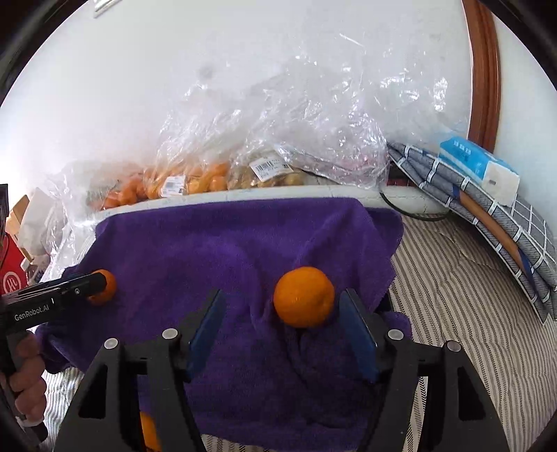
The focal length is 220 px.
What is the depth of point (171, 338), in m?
0.067
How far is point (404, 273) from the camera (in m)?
0.185
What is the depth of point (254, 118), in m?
0.298
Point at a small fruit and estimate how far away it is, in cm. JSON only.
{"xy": [304, 294], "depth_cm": 13.7}
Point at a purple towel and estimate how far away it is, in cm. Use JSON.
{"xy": [275, 385], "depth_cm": 11.9}
